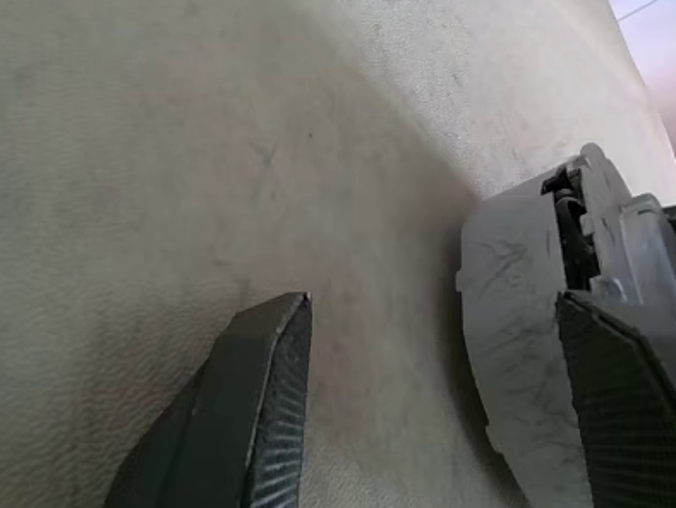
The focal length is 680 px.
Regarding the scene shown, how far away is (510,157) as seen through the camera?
0.23 meters

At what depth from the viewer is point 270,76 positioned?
13.4 centimetres

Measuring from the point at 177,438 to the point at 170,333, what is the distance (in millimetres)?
24

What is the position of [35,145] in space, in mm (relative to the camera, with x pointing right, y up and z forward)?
(-39, 14, 88)

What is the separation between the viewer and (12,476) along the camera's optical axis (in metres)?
0.07

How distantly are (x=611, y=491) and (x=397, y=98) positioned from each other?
0.12 metres

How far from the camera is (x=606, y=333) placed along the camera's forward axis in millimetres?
83

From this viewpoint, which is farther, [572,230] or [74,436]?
[572,230]

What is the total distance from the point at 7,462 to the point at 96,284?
2.4 cm

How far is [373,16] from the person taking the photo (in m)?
0.18

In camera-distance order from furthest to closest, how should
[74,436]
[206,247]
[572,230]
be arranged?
[572,230]
[206,247]
[74,436]

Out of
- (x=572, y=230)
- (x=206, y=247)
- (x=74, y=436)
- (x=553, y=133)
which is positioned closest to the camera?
(x=74, y=436)

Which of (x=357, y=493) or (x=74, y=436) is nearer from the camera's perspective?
(x=74, y=436)

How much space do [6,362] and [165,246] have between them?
0.094 feet

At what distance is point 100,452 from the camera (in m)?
0.08

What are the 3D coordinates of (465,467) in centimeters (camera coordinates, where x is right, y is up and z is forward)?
(2.5, -4.3, 13.4)

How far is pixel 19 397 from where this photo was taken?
76mm

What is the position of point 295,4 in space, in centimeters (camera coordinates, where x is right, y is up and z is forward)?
(-0.9, 5.6, 15.3)

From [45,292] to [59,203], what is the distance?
1.3 centimetres

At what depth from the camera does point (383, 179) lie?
15.4 cm

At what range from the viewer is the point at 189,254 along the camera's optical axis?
0.10 meters

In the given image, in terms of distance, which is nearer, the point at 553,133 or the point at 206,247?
the point at 206,247

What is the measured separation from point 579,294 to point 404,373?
42 mm
